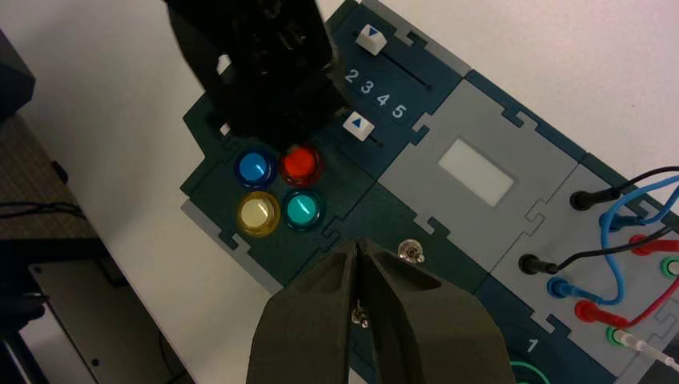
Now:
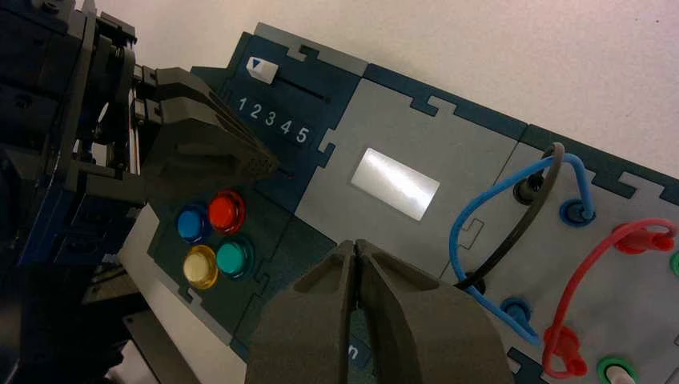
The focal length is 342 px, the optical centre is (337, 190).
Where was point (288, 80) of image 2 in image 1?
[392, 58]
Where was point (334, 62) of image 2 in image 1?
[440, 57]
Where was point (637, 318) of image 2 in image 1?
[635, 299]
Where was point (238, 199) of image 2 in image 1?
[318, 155]
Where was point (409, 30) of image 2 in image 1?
[462, 49]
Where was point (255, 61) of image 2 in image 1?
[372, 30]
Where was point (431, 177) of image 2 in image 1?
[507, 174]
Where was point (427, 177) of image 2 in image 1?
[503, 173]
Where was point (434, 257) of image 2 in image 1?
[502, 238]
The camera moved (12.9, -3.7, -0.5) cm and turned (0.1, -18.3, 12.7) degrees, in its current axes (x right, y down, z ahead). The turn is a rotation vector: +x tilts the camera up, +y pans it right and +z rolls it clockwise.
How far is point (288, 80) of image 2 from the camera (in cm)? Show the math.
Match in image 1: (392, 58)
Lens distortion: small
Without the rotation = (392, 58) rotated by (-0.1, 18.3, -12.7) degrees = (478, 24)
Disparity in x = 478 - 288 = 190 px
Pixels from centre = 478 - 337 = 141 px
Depth = (focal length · move right - pixels from centre · move ahead) / disparity = (342 · 12.9 - 141 · (-0.5)) / 190 = (4411.8 - (-70.5)) / 190 = 4482.3 / 190 = 23.6 cm
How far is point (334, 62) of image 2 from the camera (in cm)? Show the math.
Match in image 1: (440, 57)
Lens distortion: small
Without the rotation = (440, 57) rotated by (-0.1, 18.3, -12.7) degrees = (536, 2)
Disparity in x = 536 - 334 = 202 px
Pixels from centre = 536 - 337 = 199 px
Depth = (focal length · move right - pixels from centre · move ahead) / disparity = (342 · 12.9 - 199 · (-0.5)) / 202 = (4411.8 - (-99.5)) / 202 = 4511.3 / 202 = 22.3 cm
